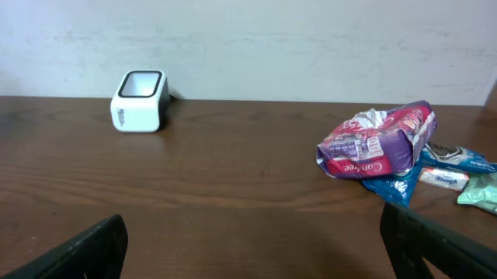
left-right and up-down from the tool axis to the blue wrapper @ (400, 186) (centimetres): right 19.8; down 11.9
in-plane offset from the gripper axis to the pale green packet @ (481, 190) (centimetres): right 29.4; down 11.8
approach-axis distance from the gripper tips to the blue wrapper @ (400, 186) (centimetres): 19.8
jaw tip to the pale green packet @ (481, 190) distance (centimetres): 36.8
